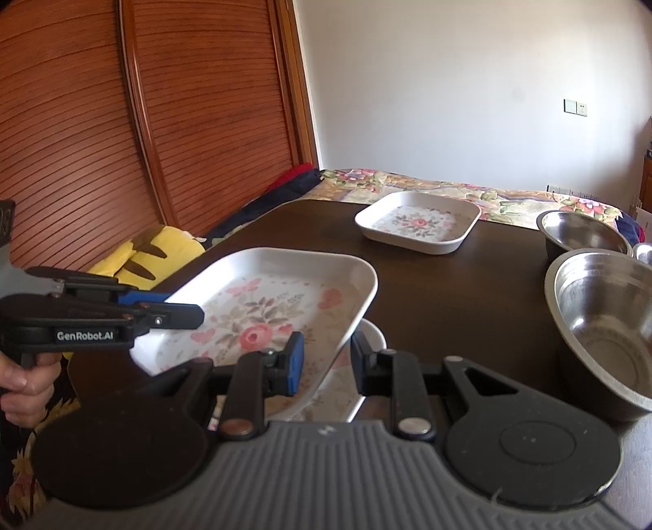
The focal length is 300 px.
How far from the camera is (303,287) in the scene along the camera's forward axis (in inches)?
8.25

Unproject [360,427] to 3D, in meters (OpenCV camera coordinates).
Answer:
(0.007, 0.033, 0.058)

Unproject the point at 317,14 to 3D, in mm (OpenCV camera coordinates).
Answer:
(-80, -1920, 1682)

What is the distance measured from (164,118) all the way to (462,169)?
1828 millimetres

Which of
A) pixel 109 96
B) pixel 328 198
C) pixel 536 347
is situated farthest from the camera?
pixel 328 198

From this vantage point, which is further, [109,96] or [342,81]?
[342,81]

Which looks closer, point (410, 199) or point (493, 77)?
point (410, 199)

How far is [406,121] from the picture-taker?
1.89 meters

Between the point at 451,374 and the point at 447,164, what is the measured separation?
213.3 centimetres

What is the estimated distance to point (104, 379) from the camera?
222 mm

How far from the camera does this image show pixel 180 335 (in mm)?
183

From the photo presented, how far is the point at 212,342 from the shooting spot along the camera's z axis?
0.17 metres

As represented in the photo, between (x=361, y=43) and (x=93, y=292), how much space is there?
2249 millimetres

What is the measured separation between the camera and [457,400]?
0.228ft

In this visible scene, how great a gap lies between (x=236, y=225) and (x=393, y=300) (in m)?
0.80

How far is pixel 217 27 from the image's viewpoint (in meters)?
0.79

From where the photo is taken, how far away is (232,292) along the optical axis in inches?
8.54

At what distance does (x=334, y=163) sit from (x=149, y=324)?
7.789 feet

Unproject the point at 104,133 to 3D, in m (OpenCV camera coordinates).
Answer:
(-0.640, -0.390, 0.625)

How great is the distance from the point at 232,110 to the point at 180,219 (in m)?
0.46

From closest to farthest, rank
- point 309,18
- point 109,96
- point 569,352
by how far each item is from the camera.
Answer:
point 569,352, point 109,96, point 309,18

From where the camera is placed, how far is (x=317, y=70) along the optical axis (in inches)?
77.44

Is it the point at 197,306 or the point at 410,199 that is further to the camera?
the point at 410,199
